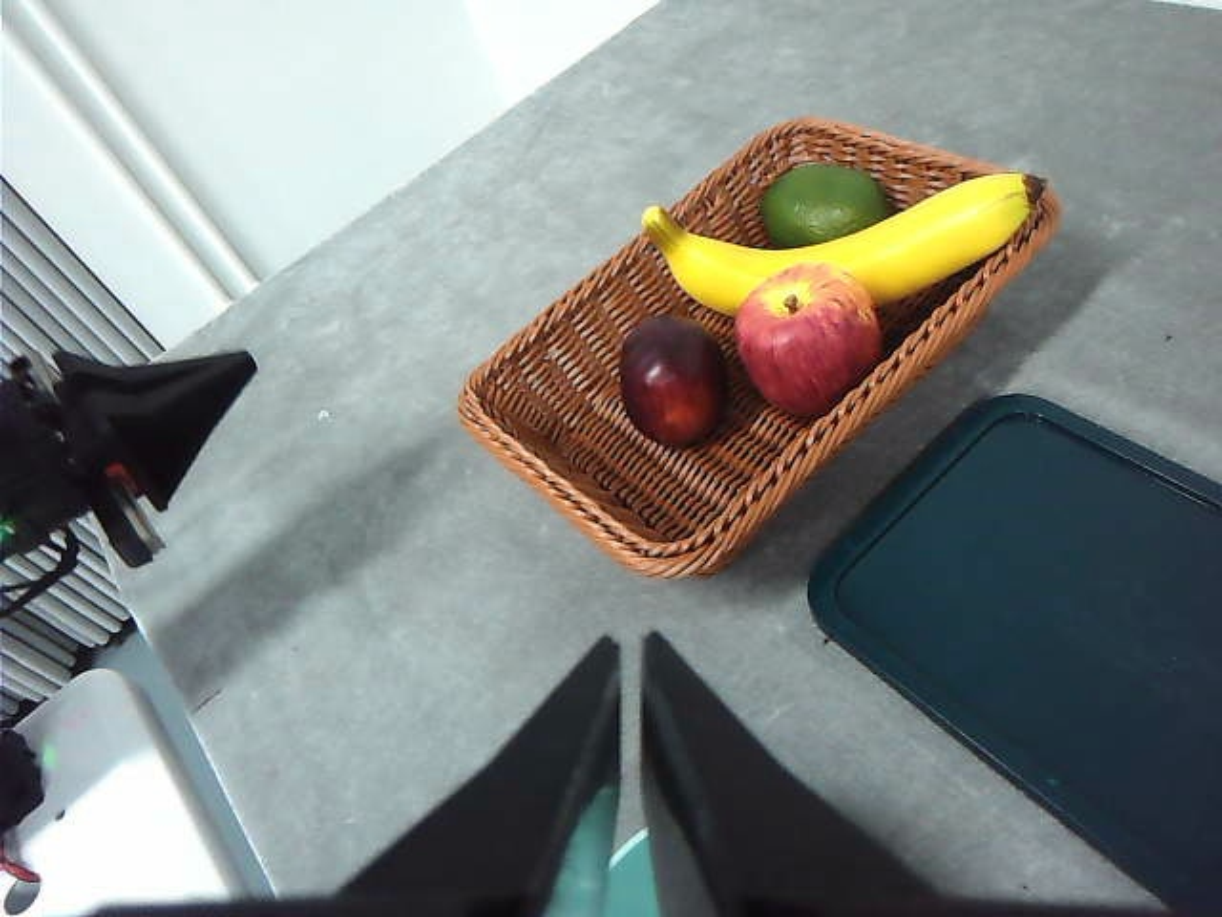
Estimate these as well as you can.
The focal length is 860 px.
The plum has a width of 5 centimeters.
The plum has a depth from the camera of 43 centimeters.
